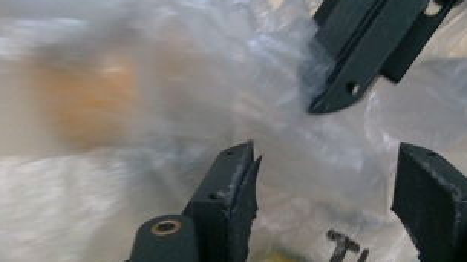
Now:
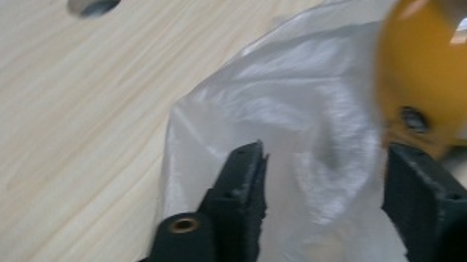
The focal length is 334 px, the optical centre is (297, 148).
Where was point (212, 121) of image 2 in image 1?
[11, 182]
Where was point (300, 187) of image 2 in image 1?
[110, 224]
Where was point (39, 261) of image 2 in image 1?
out of view
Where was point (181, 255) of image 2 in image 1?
on the gripper
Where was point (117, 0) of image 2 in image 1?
out of view
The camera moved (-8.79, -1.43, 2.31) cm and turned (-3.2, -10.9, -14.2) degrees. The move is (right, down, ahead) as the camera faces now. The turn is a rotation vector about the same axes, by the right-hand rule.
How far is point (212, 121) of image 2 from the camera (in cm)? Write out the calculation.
Same point in image 1: (11, 182)
Lens distortion: small
Corrected for the turn = (11, 182) rotated by (3.2, 10.9, 14.2) degrees = (108, 105)
Shift in x = 108 - 212 = -104 px
Pixels from centre = 108 - 297 = -189 px
Depth = (focal length × move right - pixels from centre × move ahead) / shift = (334 × (-8.79) - (-189) × 2.31) / (-104) = (-2935.86 - (-436.59)) / (-104) = -2499.27 / (-104) = 24.0 cm
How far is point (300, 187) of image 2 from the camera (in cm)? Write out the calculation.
Same point in image 1: (110, 224)
Lens distortion: small
Corrected for the turn = (110, 224) rotated by (3.2, 10.9, 14.2) degrees = (178, 163)
Shift in x = 178 - 300 = -122 px
Pixels from centre = 178 - 297 = -119 px
Depth = (focal length × move right - pixels from centre × move ahead) / shift = (334 × (-8.79) - (-119) × 2.31) / (-122) = (-2935.86 - (-274.89)) / (-122) = -2660.97 / (-122) = 21.8 cm
